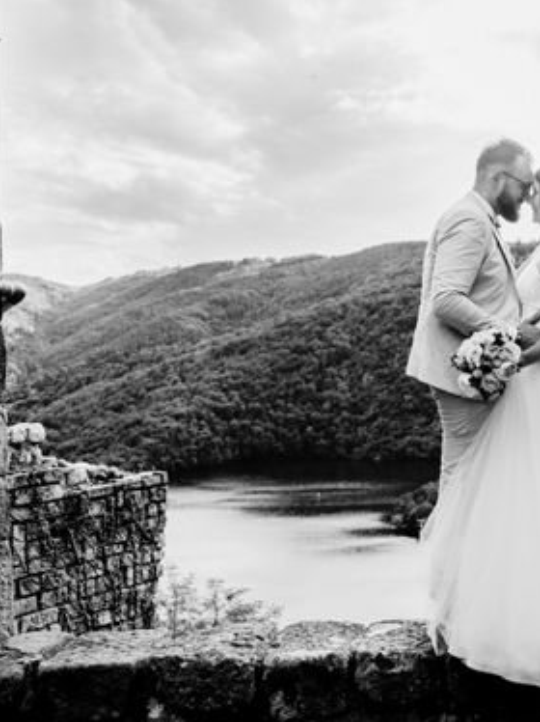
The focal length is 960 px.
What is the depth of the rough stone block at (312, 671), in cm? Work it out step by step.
Opposite edges: (262, 671), (353, 671)
Actual span ≈ 26.3 cm
Span in pixels = 353 - 262 = 91 px
Depth = focal length · actual span / span in pixels = 960 · 26.3 / 91 = 277.5 cm
